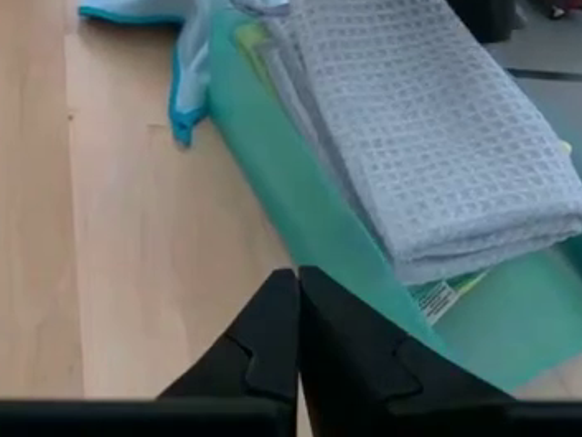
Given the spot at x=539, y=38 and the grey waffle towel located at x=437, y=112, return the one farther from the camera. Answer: the spot at x=539, y=38
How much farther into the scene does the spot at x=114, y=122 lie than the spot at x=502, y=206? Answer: 81 mm
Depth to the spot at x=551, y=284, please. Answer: 332 mm
